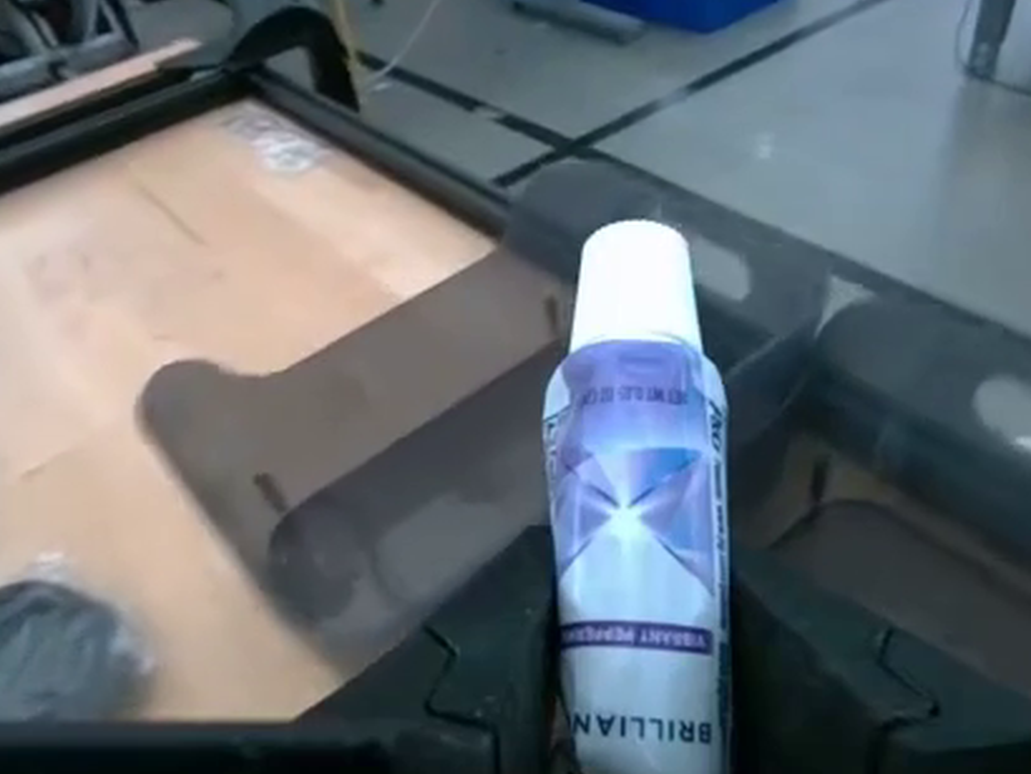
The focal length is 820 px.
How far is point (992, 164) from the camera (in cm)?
198.1
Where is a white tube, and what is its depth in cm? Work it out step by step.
Pixel: (632, 506)
Opposite edges: (555, 544), (729, 542)
Apparent size = sqrt((729 - 555)**2 + (544 - 542)**2) = 174 px
True size ~ 1.9 cm
Distance = focal length * true size / apparent size = 820 * 1.9 / 174 = 9.0 cm
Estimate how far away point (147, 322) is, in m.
0.42
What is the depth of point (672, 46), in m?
2.72
